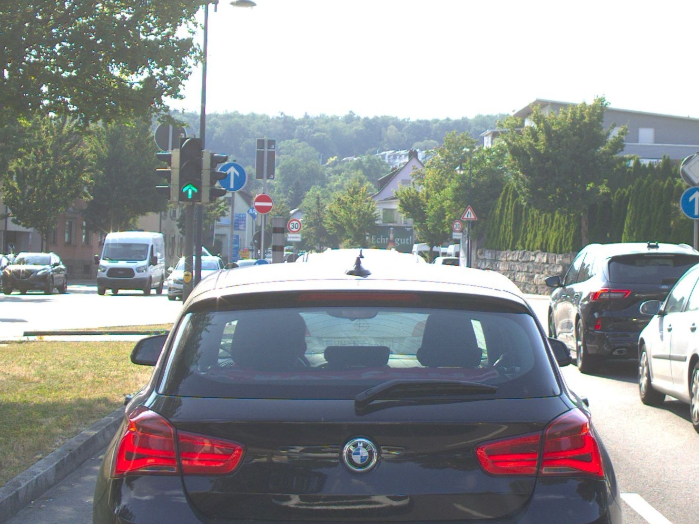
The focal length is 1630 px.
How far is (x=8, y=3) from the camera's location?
1493 centimetres

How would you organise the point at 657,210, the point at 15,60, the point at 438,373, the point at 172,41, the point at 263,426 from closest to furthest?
the point at 263,426 < the point at 438,373 < the point at 15,60 < the point at 172,41 < the point at 657,210

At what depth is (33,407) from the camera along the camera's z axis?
14.0 meters

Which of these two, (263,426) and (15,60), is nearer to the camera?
(263,426)

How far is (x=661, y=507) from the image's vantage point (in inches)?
380

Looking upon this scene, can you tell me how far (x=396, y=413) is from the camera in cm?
490

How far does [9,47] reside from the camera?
50.2ft

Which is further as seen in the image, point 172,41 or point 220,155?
point 220,155

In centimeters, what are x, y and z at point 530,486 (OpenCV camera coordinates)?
(54, 67, 489)

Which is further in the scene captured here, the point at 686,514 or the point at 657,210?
the point at 657,210

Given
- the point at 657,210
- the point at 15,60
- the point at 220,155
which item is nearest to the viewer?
the point at 15,60

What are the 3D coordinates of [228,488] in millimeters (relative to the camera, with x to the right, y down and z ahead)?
(-366, 678, 4912)

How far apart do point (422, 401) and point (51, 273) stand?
58497mm

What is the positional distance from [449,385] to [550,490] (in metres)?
0.65

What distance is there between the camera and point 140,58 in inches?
638

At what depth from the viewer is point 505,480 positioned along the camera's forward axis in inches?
193

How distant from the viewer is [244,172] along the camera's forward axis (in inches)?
1294

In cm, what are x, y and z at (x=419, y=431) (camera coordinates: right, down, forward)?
(21, 51, 491)

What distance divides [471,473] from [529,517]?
9.7 inches

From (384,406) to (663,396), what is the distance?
1118cm

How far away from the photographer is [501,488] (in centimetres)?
493

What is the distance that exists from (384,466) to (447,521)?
25 cm

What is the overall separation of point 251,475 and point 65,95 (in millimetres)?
12337
